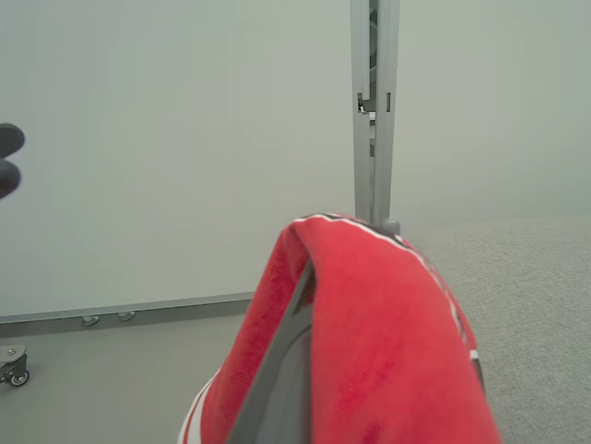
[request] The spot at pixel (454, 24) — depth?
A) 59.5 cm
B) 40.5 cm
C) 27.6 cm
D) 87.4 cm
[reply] A) 59.5 cm
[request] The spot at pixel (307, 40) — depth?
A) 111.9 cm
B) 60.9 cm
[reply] B) 60.9 cm
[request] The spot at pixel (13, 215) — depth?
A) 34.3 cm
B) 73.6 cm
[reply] B) 73.6 cm
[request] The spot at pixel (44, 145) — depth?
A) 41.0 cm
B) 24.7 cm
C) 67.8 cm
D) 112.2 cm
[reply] C) 67.8 cm
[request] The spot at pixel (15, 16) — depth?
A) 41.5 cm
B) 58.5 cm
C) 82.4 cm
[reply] B) 58.5 cm
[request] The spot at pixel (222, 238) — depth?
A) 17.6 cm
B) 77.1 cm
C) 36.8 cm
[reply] B) 77.1 cm
